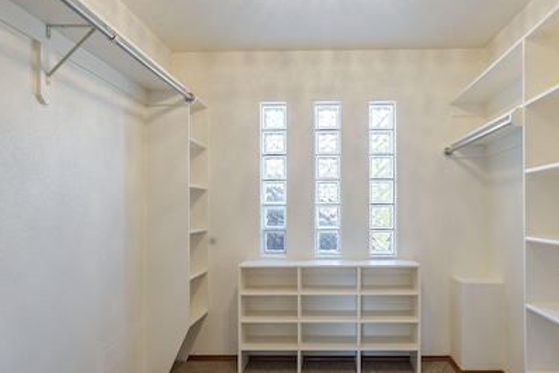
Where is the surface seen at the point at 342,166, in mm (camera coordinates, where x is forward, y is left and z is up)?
(3242, -550, 167)

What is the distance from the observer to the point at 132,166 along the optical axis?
279 centimetres

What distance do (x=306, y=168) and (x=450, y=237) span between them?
135 centimetres

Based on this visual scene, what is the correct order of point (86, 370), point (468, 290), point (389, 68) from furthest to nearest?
1. point (389, 68)
2. point (468, 290)
3. point (86, 370)

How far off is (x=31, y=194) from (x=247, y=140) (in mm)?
1768

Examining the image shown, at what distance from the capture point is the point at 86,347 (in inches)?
85.5

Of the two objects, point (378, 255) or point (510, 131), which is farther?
point (378, 255)

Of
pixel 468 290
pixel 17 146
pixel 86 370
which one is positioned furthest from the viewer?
pixel 468 290

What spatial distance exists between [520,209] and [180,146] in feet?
8.16

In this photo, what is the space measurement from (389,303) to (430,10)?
7.29 feet

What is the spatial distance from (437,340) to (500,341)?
50 centimetres

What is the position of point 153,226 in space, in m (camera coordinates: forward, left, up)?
(2.95, 0.92, -0.31)

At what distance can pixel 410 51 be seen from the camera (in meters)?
3.20

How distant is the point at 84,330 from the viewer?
7.11 ft

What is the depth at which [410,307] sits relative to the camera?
2.98 meters

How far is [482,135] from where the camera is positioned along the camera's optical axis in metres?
2.43

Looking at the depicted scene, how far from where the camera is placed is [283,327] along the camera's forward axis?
125 inches

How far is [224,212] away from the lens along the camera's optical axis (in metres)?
3.33

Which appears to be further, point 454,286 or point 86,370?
point 454,286

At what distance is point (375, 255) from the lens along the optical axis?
316cm

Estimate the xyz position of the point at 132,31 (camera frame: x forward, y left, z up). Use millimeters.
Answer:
(2754, 960, 1026)

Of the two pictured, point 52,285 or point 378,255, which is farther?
point 378,255

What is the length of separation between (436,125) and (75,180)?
8.68 ft
